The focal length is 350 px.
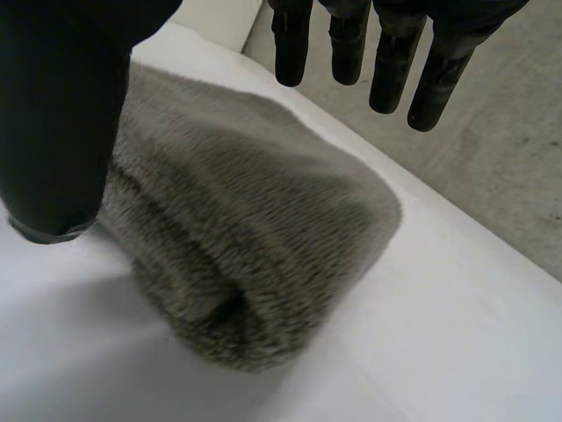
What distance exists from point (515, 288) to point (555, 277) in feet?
0.751

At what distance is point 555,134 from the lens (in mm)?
538

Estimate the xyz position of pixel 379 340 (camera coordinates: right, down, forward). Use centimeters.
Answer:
(5.9, 7.7, 20.1)

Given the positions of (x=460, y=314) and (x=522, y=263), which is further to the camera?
(x=522, y=263)

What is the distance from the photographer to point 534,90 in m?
0.549

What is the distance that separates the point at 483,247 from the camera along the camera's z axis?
483 mm

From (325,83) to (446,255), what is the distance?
531mm

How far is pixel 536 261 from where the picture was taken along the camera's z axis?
1.853ft

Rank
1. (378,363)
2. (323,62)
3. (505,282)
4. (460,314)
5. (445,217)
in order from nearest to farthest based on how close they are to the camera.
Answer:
(378,363)
(460,314)
(505,282)
(445,217)
(323,62)

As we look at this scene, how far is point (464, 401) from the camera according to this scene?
194 millimetres

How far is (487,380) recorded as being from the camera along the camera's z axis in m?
0.221

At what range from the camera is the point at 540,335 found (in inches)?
12.56

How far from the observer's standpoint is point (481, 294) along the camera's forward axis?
331 mm

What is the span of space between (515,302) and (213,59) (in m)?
0.617

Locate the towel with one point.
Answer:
[255, 255]

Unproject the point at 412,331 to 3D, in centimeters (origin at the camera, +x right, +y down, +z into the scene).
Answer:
(8.7, 8.0, 22.4)

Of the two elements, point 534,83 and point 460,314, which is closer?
point 460,314

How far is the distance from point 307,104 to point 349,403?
678 mm
